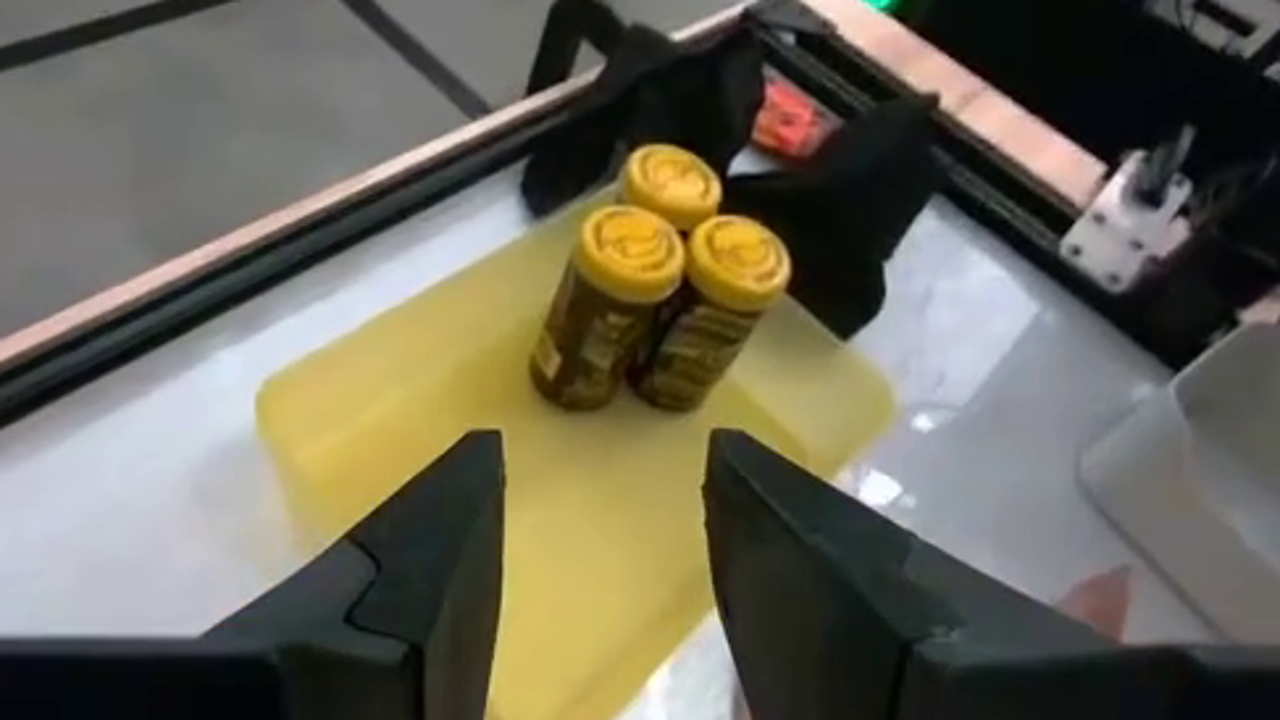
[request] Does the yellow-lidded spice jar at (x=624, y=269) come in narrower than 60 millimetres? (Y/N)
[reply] Y
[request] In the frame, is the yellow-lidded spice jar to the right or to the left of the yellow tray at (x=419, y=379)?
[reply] right
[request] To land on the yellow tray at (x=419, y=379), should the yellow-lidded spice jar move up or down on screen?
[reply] down
